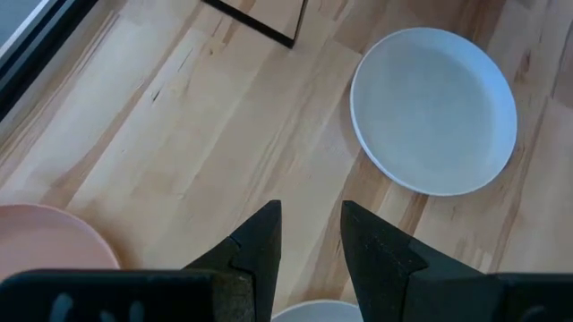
Operator: I'd like to know the width of the white plate at pixel <432, 103>. Use a full sentence.
Robot: From the image, the width of the white plate at pixel <432, 103> is estimated at 18.8 cm.
Operator: Work out how far the white plate at pixel <432, 103> is from the camera's viewpoint. Use a full sentence.
Robot: The distance from the camera to the white plate at pixel <432, 103> is 32.8 cm.
Operator: The pink plate at pixel <48, 240> — depth? Use a full sentence.
Robot: Relative to the camera, the pink plate at pixel <48, 240> sits at a depth of 25.8 cm.
